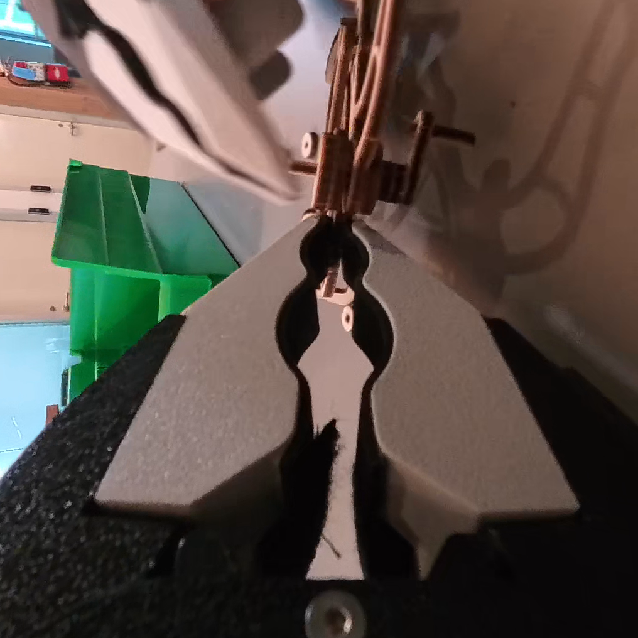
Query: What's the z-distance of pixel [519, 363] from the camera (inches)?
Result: 3.4in
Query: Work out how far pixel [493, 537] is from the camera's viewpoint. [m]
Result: 0.064m
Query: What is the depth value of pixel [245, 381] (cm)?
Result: 8.4cm
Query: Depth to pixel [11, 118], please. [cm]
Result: 464.5cm
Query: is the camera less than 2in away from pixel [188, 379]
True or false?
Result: False
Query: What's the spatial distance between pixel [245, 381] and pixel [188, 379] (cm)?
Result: 0.9cm
